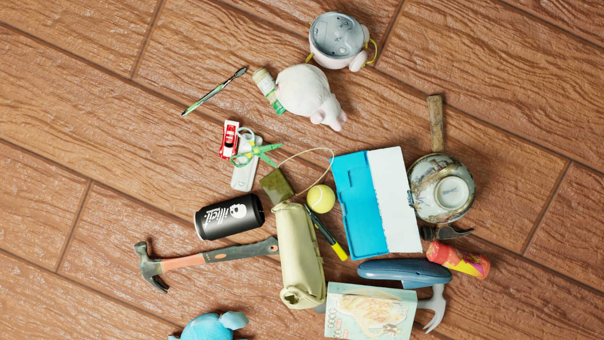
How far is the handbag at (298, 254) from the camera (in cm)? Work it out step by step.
Edge pixels: (293, 202), (303, 309)
Physical size parallel to the image plane ≈ 23.5 cm
Size in pixels = sqrt((303 - 293)^2 + (309 - 202)^2) = 107 px
Focal length ≈ 430 px
Depth = focal length * physical size / size in pixels = 430 * 23.5 / 107 = 94.4 cm
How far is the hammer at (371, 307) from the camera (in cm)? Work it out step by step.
Edge pixels: (313, 309), (444, 310)
Physical size parallel to the image plane ≈ 31.0 cm
Size in pixels = sqrt((444 - 313)^2 + (310 - 309)^2) = 131 px
Depth = focal length * physical size / size in pixels = 430 * 31.0 / 131 = 101.8 cm
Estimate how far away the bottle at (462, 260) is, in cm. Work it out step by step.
Edge pixels: (427, 248), (489, 270)
Physical size parallel to the image plane ≈ 14.9 cm
Size in pixels = sqrt((489 - 427)^2 + (270 - 248)^2) = 66 px
Depth = focal length * physical size / size in pixels = 430 * 14.9 / 66 = 97.1 cm
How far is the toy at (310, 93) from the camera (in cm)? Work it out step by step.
Edge pixels: (275, 82), (347, 117)
Physical size parallel to the image plane ≈ 17.4 cm
Size in pixels = sqrt((347 - 275)^2 + (117 - 82)^2) = 80 px
Depth = focal length * physical size / size in pixels = 430 * 17.4 / 80 = 93.5 cm
